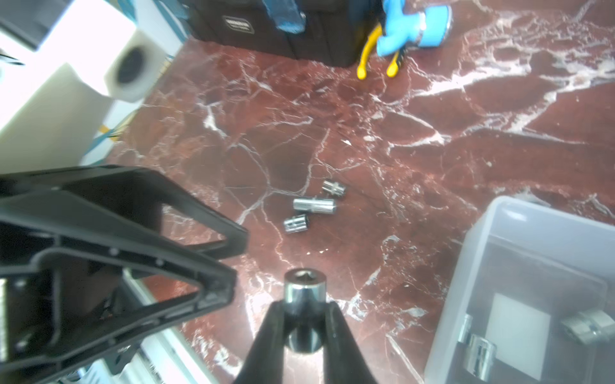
Relative to the camera, the spot at pixel x=546, y=175 sits at a depth of 7.8 inches.
In the comparison between the spot at pixel x=242, y=153 and the spot at pixel x=292, y=333, the closer to the camera is the spot at pixel x=292, y=333.
From the camera's viewpoint, the closer of the spot at pixel x=443, y=46 and the spot at pixel x=208, y=106 is the spot at pixel x=443, y=46.
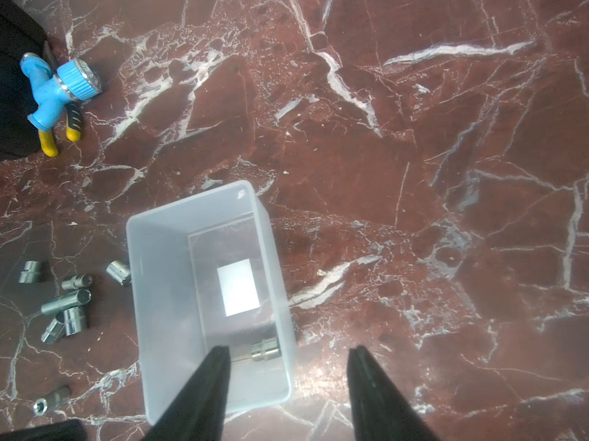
Relative to the camera, the spot at pixel x=387, y=223 sits at a depth of 9.3 inches.
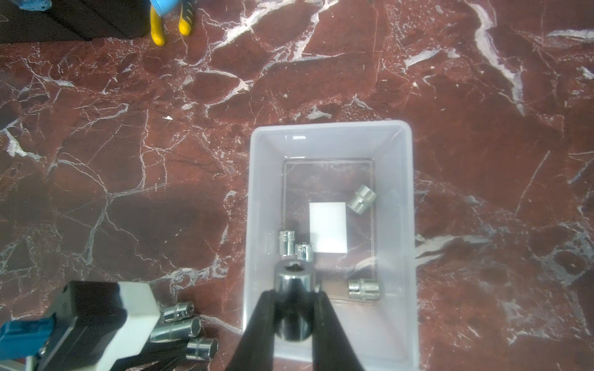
Relative to the camera, the spot at pixel x=291, y=185 sits at a depth of 8.6 inches.
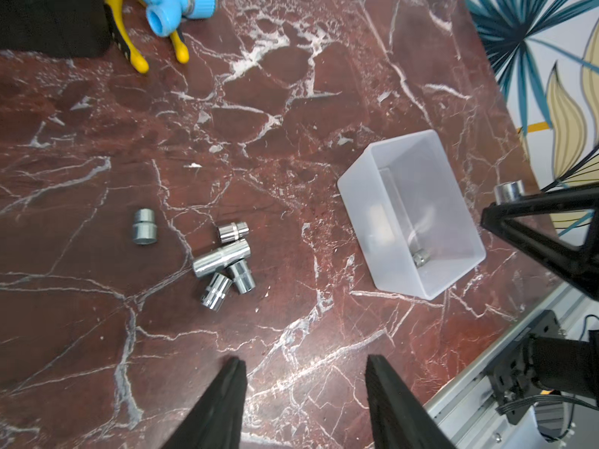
Relative to the camera, the spot at pixel x=133, y=16 sits at a depth of 9.5 inches.
